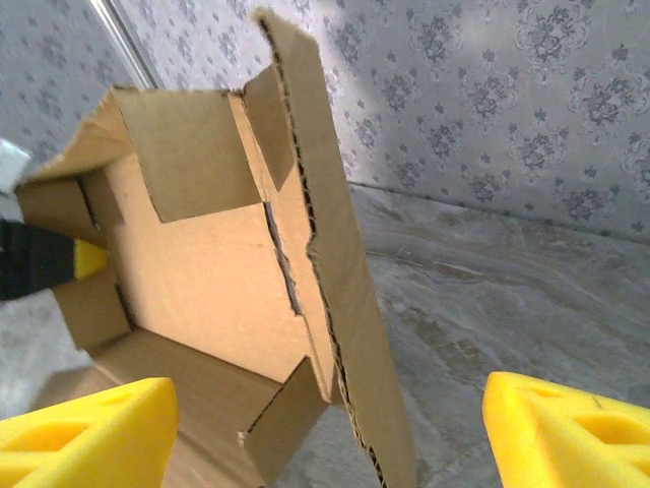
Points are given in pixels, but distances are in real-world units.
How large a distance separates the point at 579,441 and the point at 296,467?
0.368 meters

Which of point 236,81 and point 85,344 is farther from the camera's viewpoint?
point 236,81

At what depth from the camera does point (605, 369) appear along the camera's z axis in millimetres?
365

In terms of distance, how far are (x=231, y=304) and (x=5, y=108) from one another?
65.5 centimetres

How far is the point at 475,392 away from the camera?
381 millimetres

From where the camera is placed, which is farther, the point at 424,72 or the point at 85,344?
the point at 424,72

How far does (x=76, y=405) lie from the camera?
77 mm

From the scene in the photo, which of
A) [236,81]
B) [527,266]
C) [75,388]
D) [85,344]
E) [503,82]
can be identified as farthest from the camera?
[236,81]

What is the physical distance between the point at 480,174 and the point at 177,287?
410mm

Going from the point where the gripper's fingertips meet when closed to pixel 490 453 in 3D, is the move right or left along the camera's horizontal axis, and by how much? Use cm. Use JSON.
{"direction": "right", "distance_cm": 14.1}

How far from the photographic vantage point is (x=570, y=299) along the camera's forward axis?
42.3 centimetres

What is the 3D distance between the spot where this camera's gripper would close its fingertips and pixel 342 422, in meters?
0.333

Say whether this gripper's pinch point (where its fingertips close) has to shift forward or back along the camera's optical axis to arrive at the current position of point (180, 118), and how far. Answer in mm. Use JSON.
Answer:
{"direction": "forward", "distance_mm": 58}

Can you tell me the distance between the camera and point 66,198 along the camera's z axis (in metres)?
0.334

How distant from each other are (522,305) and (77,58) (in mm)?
817

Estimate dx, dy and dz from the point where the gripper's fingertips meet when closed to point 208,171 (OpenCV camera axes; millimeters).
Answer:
(-48, -65, 64)

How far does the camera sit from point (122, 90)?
0.139m

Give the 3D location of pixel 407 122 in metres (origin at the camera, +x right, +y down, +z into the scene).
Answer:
(0.110, -0.164, 0.534)

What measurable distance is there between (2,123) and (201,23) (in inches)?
14.29

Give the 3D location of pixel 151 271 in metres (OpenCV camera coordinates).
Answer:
(-0.139, 0.022, 0.315)

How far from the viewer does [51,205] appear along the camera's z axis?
0.330m

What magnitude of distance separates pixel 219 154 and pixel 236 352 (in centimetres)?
15.4

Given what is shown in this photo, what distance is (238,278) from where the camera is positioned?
0.770 feet

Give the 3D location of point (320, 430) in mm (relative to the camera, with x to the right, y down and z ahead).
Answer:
(-6, 185, 394)

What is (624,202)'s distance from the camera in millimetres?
442

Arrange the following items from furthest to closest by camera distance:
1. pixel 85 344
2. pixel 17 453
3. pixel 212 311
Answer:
pixel 85 344 > pixel 212 311 > pixel 17 453

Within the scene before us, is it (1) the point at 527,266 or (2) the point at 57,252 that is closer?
(2) the point at 57,252
